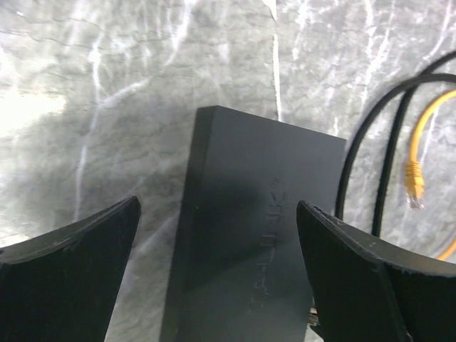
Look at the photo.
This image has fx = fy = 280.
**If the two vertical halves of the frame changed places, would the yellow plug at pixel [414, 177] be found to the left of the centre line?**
Yes.

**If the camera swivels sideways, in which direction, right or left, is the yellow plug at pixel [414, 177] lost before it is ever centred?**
Left.

